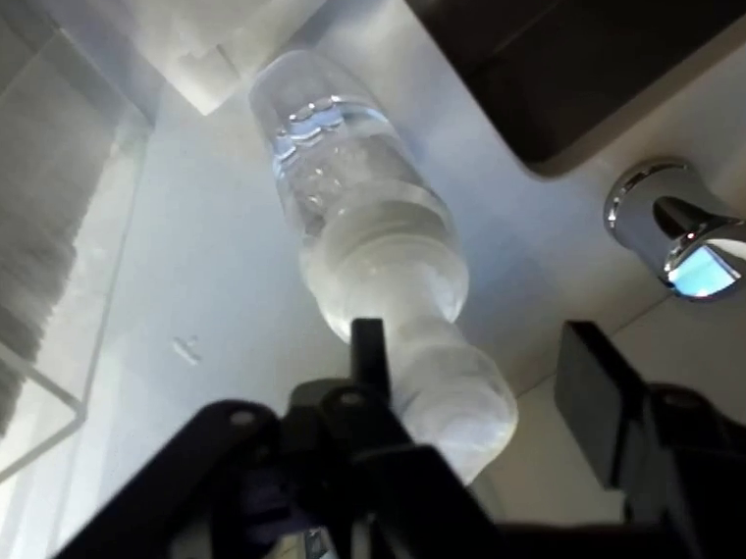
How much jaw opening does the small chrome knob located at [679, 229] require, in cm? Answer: 3.9
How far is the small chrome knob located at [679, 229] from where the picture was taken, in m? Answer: 0.292
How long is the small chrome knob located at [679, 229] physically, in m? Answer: 0.070
